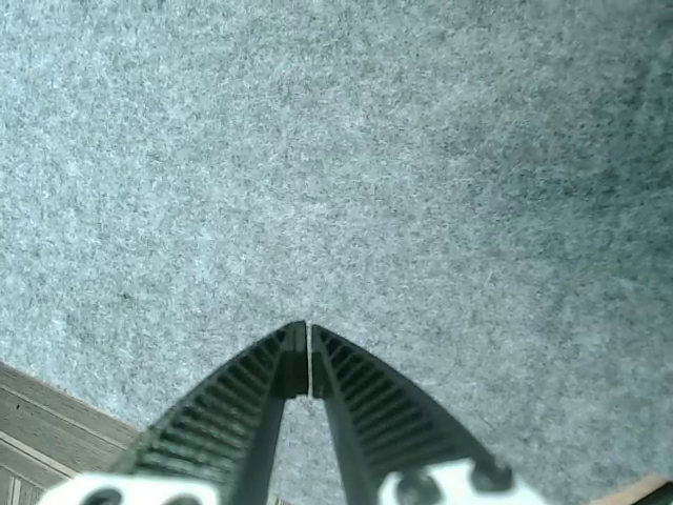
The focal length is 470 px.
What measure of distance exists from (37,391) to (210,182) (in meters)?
1.376

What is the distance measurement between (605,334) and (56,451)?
1.520 m

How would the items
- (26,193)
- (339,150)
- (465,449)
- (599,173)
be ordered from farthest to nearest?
(26,193)
(339,150)
(599,173)
(465,449)

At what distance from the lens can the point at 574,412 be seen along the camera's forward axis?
0.676 feet

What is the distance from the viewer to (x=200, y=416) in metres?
0.096

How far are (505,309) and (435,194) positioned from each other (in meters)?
0.060

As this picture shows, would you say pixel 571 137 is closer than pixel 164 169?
Yes

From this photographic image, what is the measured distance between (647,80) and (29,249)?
1.092 feet

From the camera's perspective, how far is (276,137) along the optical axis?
0.765ft

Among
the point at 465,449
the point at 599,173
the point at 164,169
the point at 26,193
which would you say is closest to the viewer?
the point at 465,449

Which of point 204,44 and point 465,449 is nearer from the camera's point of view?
point 465,449

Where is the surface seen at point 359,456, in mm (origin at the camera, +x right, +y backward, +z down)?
(4, -85, 36)

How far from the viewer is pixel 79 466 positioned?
1.303 meters

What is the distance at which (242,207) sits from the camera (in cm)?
24.4

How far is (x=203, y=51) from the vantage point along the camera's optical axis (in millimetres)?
239

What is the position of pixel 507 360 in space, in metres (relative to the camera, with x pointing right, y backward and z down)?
(0.077, -0.213, 0.048)

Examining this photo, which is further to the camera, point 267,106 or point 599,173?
point 267,106

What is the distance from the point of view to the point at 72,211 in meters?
0.279

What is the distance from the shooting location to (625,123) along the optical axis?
18.6cm

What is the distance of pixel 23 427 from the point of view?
134.6cm

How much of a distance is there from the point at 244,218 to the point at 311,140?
53mm

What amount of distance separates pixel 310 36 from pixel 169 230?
125 millimetres

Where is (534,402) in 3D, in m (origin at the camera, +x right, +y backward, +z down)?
(0.089, -0.211, 0.066)
